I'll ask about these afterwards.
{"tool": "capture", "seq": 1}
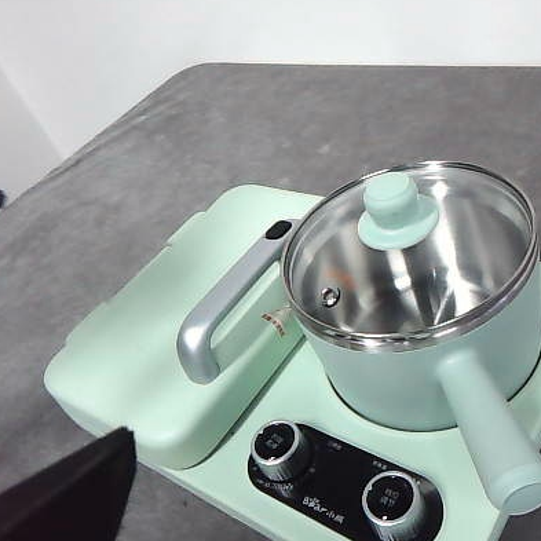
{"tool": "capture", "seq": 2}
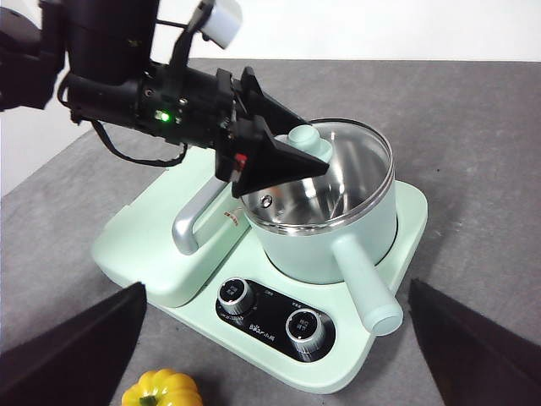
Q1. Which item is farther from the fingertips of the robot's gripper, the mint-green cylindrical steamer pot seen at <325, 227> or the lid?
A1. The lid

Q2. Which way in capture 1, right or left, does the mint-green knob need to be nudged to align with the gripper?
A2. Left

